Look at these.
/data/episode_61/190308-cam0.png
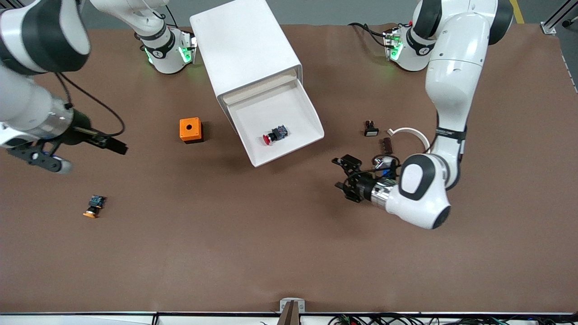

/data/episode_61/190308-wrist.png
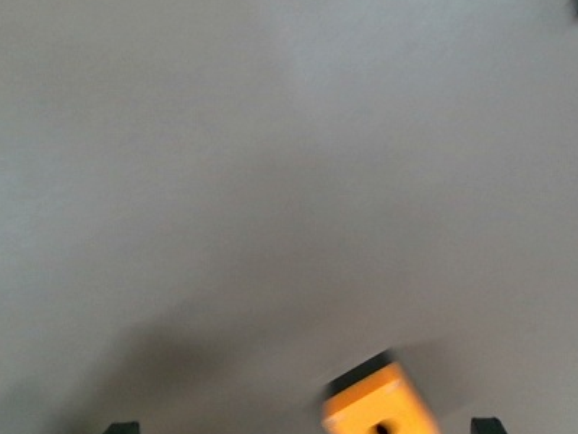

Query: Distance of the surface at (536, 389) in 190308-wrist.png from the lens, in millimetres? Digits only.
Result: 544
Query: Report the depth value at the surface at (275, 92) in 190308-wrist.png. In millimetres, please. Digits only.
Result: 500
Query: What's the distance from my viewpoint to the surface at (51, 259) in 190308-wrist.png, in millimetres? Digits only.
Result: 551
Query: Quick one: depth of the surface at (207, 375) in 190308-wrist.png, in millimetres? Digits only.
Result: 567
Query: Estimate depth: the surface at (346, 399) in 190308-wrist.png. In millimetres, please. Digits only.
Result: 510
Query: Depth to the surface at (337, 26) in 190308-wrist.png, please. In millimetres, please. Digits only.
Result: 482
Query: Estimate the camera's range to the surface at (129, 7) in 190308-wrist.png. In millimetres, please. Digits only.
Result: 494
